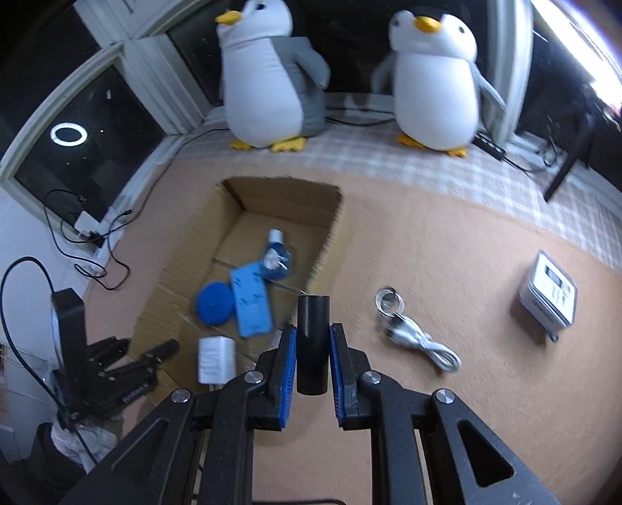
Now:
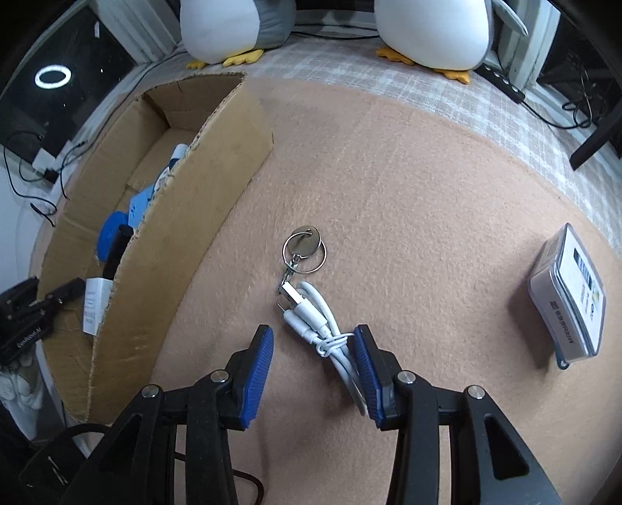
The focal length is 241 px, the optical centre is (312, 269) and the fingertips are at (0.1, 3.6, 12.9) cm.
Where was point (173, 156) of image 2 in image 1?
[271, 240]
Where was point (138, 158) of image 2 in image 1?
[221, 236]
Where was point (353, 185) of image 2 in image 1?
[408, 257]
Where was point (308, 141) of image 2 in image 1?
[371, 226]
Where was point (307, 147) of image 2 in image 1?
[372, 231]
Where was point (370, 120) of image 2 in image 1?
[408, 206]
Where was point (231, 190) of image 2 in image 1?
[334, 268]
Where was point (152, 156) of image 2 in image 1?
[237, 236]
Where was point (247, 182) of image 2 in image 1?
[340, 261]
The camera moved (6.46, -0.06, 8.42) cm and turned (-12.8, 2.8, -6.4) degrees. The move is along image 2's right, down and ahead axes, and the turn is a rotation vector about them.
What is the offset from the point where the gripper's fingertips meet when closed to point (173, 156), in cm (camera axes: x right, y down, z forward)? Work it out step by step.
In image 1: (271, 240)
Lens distortion: too large to triangulate
Depth by eye ≈ 15.5 cm
Right of the camera ≈ -11.3 cm
Down from the camera ≈ -9.2 cm
From the fingertips = (right, down, depth) - fingertips = (-11.3, -9.2, 15.5) - (0.1, 3.6, 12.9) = (-11.4, -12.8, 2.6) cm
Would closing now pinch that exact spot? no
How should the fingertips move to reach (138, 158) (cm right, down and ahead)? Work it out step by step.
In image 1: (221, 236)
Lens distortion: too large to triangulate
Depth by eye ≈ 18.7 cm
Right of the camera ≈ -18.7 cm
Down from the camera ≈ -12.0 cm
From the fingertips = (right, down, depth) - fingertips = (-18.7, -12.0, 18.7) - (0.1, 3.6, 12.9) = (-18.8, -15.6, 5.8) cm
Would closing now pinch that exact spot? no
